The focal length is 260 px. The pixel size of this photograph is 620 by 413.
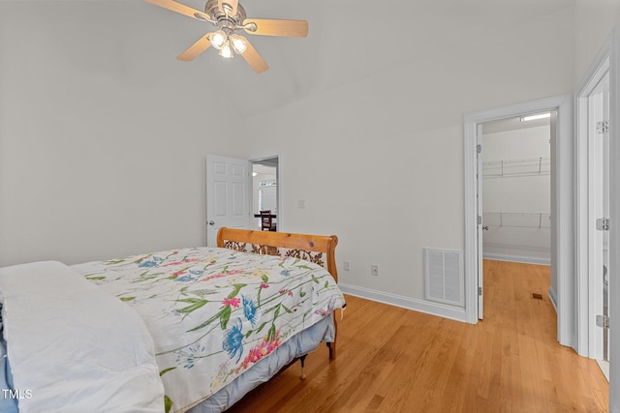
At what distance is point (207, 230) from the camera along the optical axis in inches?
154

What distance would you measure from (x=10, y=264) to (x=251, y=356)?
9.06 ft

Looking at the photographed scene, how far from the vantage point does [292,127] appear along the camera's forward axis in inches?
154

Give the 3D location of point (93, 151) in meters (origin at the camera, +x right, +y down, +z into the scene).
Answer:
(-2.40, -0.61, 2.93)

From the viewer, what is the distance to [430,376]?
5.73ft

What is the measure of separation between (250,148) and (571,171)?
13.0 feet

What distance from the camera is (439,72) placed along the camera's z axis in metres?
2.69

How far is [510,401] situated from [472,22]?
2948 mm

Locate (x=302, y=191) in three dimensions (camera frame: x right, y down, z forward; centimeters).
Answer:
(-10, -21, 378)

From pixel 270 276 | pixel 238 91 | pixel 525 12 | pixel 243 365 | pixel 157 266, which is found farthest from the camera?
pixel 238 91

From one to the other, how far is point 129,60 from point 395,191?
11.6ft

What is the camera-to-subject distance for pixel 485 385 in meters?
1.65

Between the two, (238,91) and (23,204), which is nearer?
(23,204)

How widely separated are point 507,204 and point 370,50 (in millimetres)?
4264

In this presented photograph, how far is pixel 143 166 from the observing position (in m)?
3.33

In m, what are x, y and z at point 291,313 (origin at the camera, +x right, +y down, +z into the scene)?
(-0.10, 0.59, 1.46)

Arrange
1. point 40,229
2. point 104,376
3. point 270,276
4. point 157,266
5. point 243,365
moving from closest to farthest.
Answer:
point 104,376 → point 243,365 → point 270,276 → point 157,266 → point 40,229

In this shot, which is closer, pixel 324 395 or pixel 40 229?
pixel 324 395

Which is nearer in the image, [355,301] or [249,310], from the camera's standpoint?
[249,310]

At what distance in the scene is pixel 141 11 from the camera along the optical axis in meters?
3.12

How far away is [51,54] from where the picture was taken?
2.66 metres

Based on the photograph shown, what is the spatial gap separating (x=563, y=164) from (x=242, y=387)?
106 inches

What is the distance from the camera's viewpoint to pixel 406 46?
2.75 m
